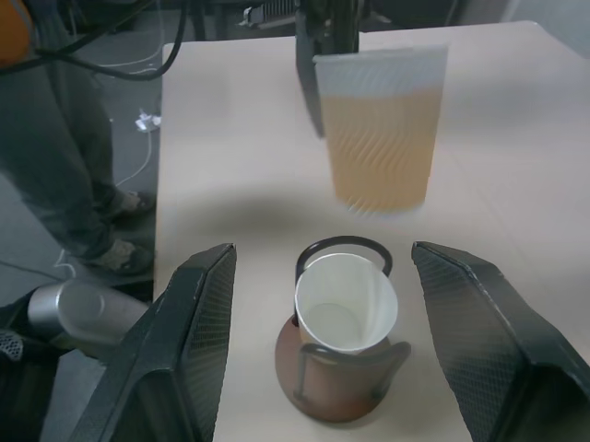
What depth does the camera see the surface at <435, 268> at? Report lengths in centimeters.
9.0 cm

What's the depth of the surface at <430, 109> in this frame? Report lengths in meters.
0.174 m

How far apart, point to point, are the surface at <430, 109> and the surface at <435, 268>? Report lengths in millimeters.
112 mm

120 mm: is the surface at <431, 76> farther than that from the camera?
yes

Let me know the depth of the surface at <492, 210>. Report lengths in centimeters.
42.7 cm

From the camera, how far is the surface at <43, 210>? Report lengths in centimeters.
90.8 cm

